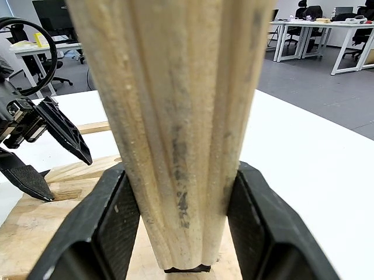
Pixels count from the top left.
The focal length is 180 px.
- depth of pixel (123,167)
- About 7 centimetres from the camera.
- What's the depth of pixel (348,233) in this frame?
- The camera is 17 centimetres from pixel (348,233).
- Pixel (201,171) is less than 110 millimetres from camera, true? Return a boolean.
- True
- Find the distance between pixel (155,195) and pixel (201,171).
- Somewhere around 2 centimetres.
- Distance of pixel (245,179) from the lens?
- 7 centimetres, roughly.
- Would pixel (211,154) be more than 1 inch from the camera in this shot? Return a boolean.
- True
